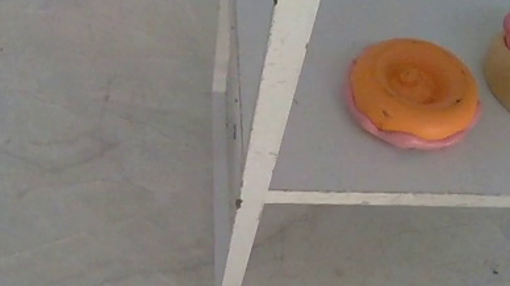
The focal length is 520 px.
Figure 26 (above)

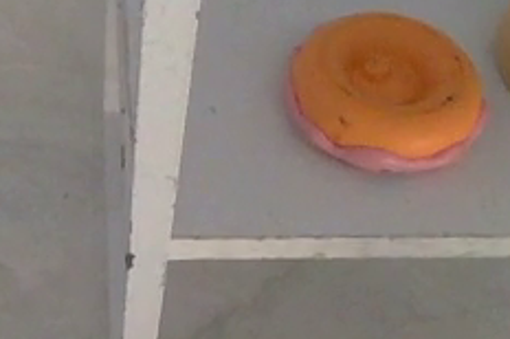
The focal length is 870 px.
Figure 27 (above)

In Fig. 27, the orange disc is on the right.
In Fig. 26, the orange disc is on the right.
